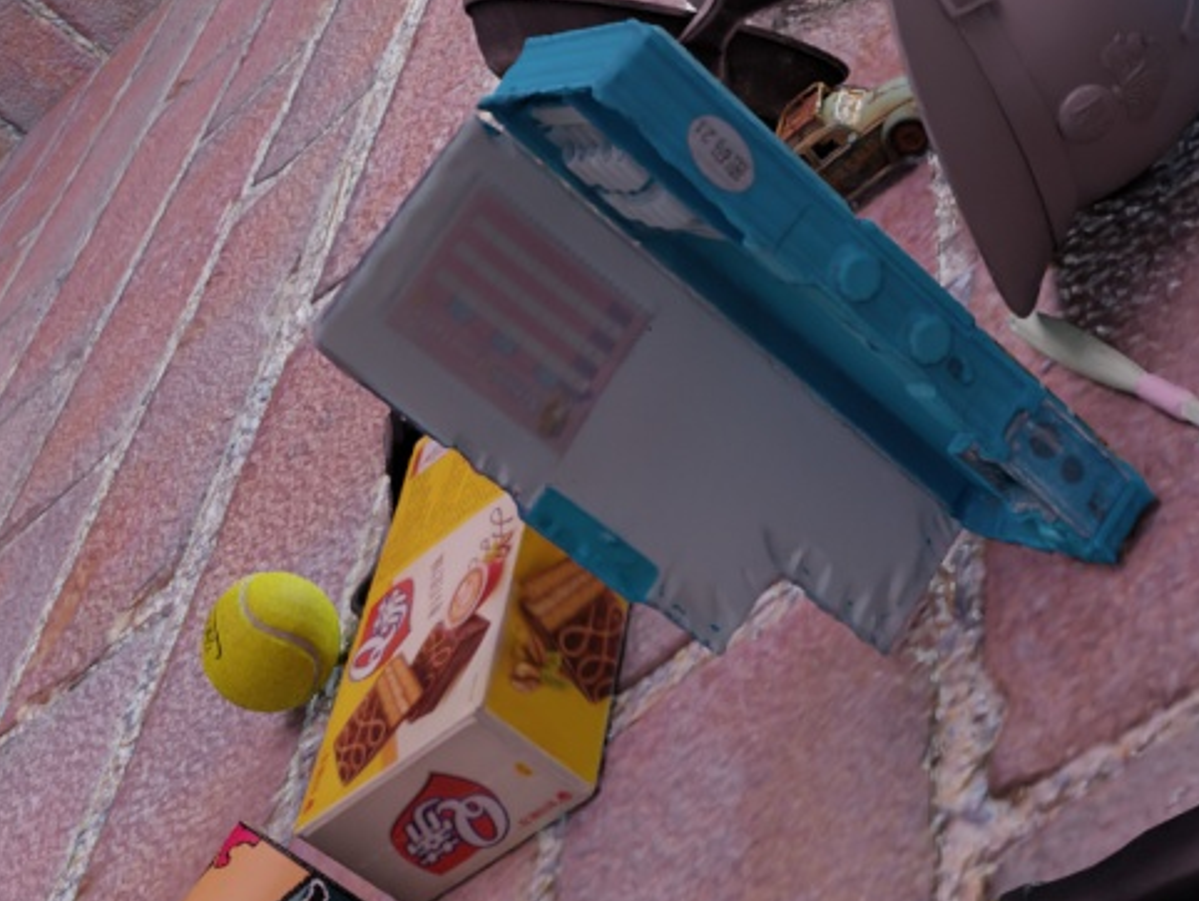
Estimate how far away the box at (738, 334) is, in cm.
68.5
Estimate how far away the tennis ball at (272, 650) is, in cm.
109.2
